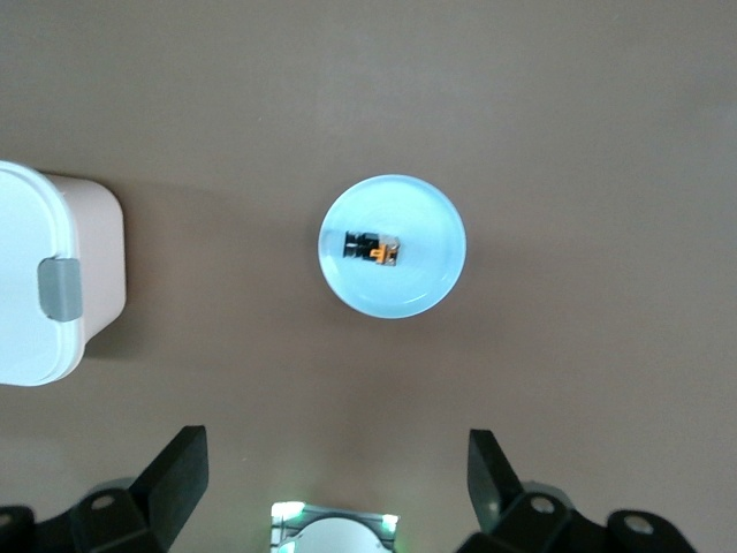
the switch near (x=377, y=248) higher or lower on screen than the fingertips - Higher
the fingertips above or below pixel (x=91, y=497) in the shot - Above
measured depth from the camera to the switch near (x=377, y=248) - 55 cm
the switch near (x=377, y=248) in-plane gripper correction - Right: 2 cm / up: 5 cm
